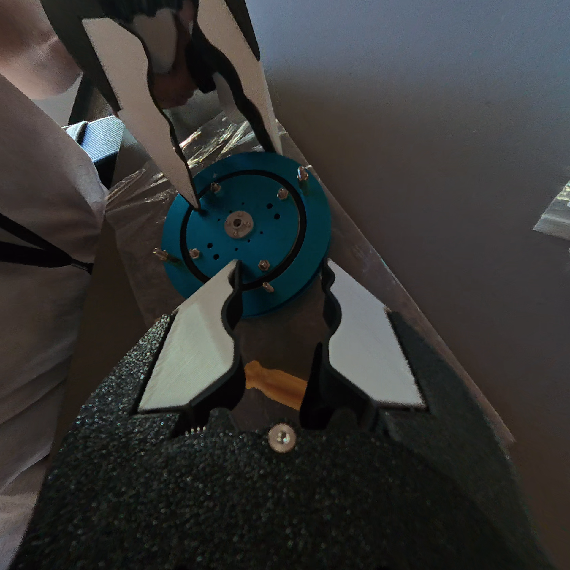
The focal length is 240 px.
> Distance of the spot at 226,143 from the lens (centimetres)? No need to be exact. Digits only.
22
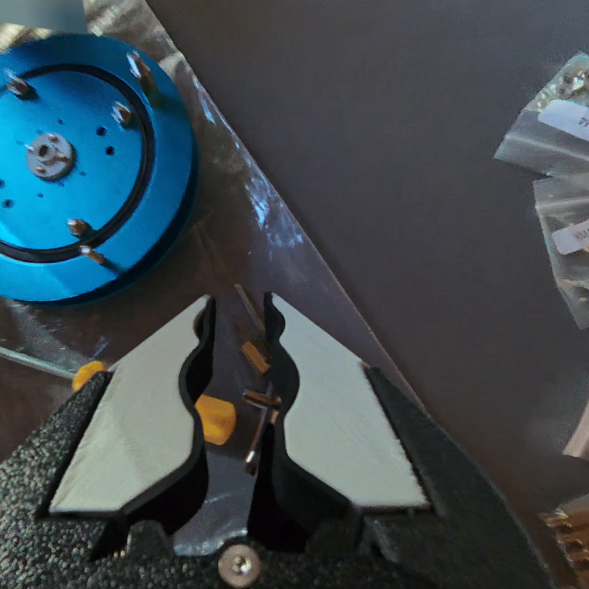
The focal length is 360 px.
> Distance of the spot at 479,519 from the lens (centimetres)? No need to be exact. Digits only.
6
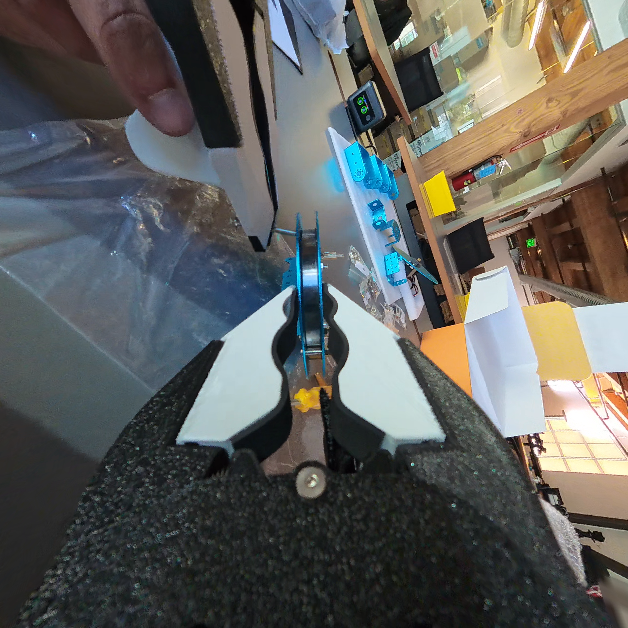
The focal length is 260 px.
> Distance of the spot at 375,266 from the lens (centimetres)? No need to be exact. Digits only.
45
